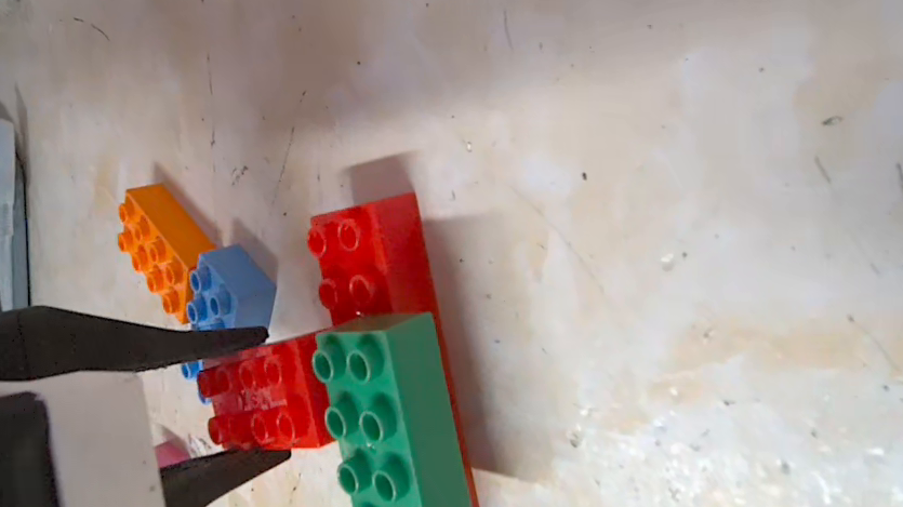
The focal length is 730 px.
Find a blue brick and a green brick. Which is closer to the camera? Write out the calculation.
Blue brick: at (225, 288), depth: about 30.0 cm
Green brick: at (398, 438), depth: about 20.7 cm
Compare the depths: 20.7 < 30.0
Closer to the camera: green brick
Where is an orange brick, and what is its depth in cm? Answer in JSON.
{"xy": [159, 248], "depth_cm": 33.6}
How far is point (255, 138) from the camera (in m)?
0.293
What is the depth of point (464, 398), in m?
0.232
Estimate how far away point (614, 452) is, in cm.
19.3
